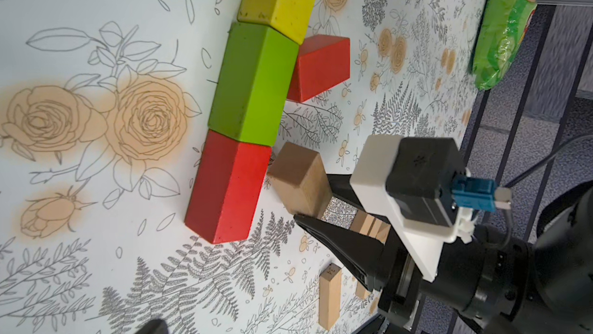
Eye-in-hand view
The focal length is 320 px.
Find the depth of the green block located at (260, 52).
Maybe 17.4 cm.

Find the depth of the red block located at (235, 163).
Maybe 18.0 cm.

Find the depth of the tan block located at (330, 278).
Maybe 35.6 cm.

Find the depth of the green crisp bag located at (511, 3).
Maybe 57.7 cm.

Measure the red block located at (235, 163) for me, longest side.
About 5.7 cm, I think.

